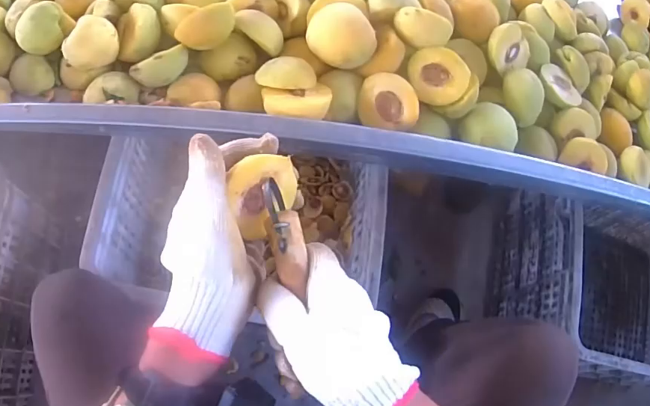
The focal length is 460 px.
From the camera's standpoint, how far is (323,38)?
426 mm

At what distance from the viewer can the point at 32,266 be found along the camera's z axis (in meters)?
0.635

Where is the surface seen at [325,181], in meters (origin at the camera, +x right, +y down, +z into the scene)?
(0.002, -0.035, 0.750)

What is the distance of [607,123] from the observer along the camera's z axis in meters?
0.505

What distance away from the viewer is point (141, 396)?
25.4 cm

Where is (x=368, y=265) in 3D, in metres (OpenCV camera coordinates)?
(0.054, 0.074, 0.553)

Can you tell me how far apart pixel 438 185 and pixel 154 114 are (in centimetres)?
61.4

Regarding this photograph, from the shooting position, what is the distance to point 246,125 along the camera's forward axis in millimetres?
387

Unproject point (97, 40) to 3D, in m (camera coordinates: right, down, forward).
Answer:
(-0.211, -0.165, 0.389)

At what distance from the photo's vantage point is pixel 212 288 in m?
0.265

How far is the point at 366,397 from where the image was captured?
0.247 m

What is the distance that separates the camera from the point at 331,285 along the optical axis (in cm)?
28.7

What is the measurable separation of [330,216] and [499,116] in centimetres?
32.3

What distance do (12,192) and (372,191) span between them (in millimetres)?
492

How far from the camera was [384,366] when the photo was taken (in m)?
0.260
